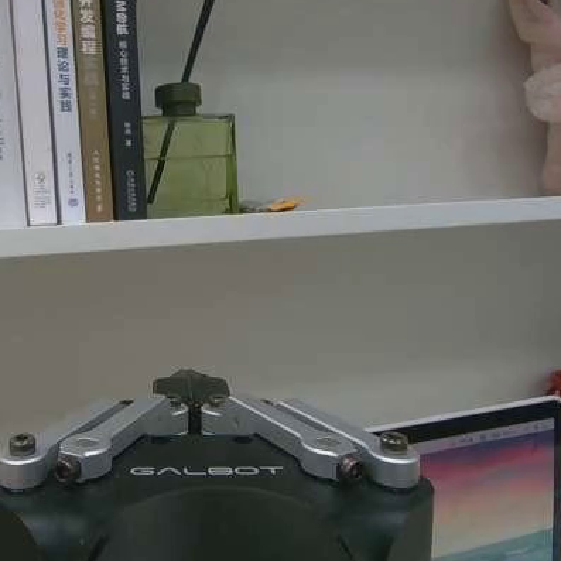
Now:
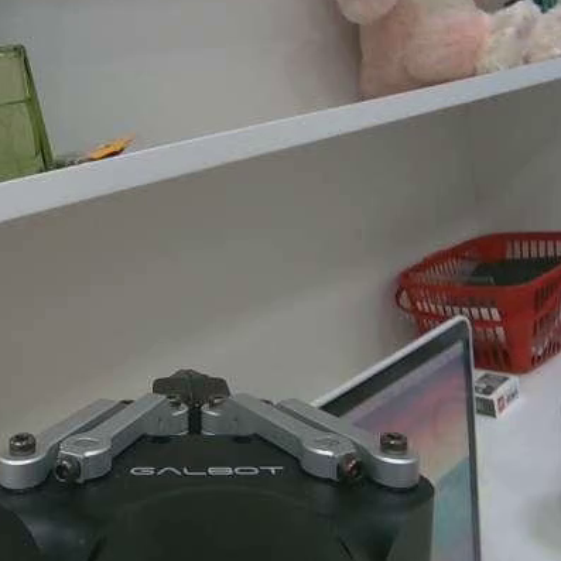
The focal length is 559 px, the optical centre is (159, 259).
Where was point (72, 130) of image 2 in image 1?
[255, 181]
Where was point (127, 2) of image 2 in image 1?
[323, 81]
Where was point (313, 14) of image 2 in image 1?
[502, 106]
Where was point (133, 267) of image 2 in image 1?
[283, 305]
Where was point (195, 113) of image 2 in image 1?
[366, 182]
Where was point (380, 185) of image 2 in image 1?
[549, 279]
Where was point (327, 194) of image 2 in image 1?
[486, 277]
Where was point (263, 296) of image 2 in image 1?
[400, 358]
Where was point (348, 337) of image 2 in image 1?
hidden
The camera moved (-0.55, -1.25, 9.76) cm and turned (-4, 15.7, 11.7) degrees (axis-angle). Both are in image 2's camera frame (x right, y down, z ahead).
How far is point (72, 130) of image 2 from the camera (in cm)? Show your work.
In image 1: (255, 181)
Lens distortion: small
Corrected for the turn = (255, 181) rotated by (4, -15.7, -11.7) degrees = (80, 139)
Shift in y = 139 − 130 = 9 px, too small to triangulate
Depth by eye ≈ 52.6 cm
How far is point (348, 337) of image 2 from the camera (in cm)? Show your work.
In image 1: hidden, so can't triangulate
Depth by eye ≈ 72.3 cm
